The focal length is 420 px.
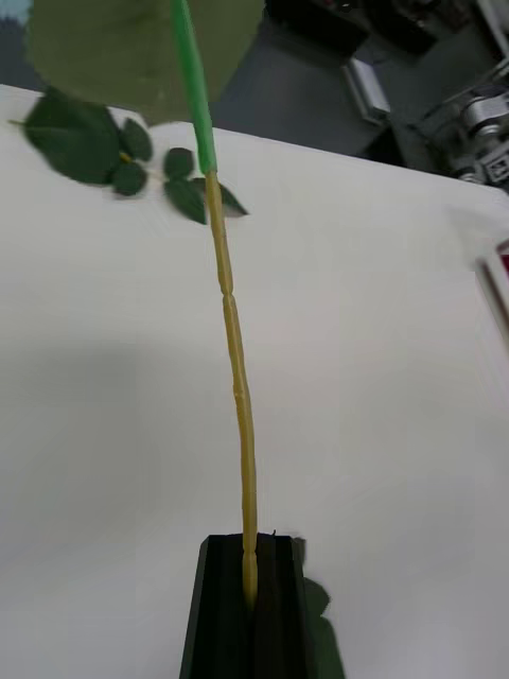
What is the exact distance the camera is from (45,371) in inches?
11.91

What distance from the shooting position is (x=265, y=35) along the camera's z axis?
2203 millimetres

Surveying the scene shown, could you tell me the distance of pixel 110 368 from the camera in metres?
0.33

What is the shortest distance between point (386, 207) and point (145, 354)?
1.679ft

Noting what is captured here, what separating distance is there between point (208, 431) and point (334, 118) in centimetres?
242.1

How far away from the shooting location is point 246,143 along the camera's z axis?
20.92 inches

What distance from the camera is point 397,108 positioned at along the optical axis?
9.244 ft

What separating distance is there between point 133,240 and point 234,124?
1669mm

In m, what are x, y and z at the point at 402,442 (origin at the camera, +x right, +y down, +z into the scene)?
(0.181, 0.125, 0.500)

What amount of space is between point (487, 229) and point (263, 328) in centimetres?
73.9

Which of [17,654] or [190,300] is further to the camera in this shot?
[190,300]

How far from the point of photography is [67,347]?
1.041ft

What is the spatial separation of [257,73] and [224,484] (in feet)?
7.30

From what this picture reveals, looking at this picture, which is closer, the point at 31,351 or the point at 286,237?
the point at 31,351

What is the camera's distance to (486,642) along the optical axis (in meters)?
0.46

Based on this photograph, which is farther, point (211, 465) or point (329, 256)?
point (329, 256)

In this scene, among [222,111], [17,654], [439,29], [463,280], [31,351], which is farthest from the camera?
[439,29]

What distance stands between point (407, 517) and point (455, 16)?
18.167 ft

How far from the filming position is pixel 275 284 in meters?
0.47

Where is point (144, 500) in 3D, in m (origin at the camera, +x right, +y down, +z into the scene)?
(-0.081, 0.120, 0.310)

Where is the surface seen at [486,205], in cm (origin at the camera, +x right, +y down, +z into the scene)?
(55.0, -31.7, 96.9)

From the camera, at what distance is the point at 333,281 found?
0.54 meters

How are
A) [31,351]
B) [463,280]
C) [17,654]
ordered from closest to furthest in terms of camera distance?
[17,654]
[31,351]
[463,280]
